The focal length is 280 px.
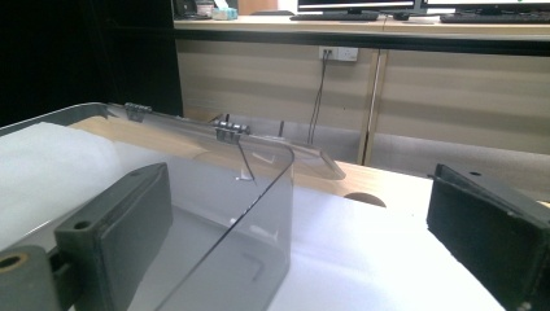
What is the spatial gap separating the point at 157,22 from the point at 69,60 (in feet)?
1.45

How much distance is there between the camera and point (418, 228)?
248 millimetres

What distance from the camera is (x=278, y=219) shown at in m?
0.17

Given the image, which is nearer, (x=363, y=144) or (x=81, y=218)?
(x=81, y=218)

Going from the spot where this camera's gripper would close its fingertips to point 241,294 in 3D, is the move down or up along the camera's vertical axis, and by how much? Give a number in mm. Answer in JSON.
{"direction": "down", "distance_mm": 66}

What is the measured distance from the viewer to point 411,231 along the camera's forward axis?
246mm

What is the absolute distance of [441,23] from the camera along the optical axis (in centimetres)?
115.3

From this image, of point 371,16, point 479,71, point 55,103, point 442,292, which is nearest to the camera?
point 442,292

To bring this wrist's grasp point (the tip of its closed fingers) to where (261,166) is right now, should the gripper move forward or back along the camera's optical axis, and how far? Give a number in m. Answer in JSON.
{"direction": "forward", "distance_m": 0.100}

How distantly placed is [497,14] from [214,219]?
5.095 ft

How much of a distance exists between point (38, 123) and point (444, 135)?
142.6 cm

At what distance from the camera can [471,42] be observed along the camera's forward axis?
783 millimetres

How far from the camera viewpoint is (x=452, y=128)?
4.108 feet

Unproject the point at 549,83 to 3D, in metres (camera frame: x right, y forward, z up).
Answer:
(1.022, 1.043, 0.266)

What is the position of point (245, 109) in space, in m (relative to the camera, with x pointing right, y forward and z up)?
(-0.160, 1.579, 0.255)

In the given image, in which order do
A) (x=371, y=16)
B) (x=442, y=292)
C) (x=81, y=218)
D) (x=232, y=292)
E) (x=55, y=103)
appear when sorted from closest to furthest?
(x=81, y=218) < (x=232, y=292) < (x=442, y=292) < (x=55, y=103) < (x=371, y=16)

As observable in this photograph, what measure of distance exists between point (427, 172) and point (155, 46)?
1470mm

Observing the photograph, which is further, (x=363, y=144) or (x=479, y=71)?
(x=363, y=144)

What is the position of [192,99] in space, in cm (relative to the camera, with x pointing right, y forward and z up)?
(-48.8, 168.1, 33.4)

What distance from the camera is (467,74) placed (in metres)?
1.13

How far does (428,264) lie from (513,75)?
1232mm

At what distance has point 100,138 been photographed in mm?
289

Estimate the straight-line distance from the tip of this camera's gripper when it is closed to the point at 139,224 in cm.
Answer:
6.0

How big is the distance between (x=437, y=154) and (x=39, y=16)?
2.00 metres

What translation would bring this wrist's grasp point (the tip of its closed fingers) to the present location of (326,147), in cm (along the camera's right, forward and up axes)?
(30.2, 158.4, 5.4)

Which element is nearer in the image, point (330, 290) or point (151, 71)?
point (330, 290)

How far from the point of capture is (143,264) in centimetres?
7.4
